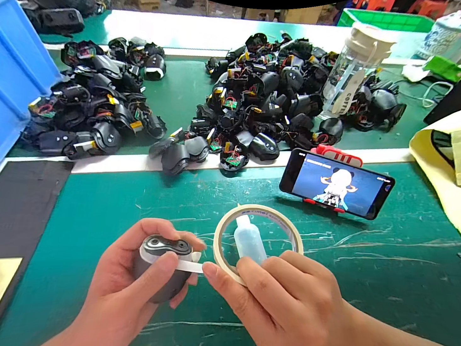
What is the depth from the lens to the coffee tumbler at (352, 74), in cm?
43.0
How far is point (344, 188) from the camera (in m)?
0.32
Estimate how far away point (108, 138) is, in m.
0.35
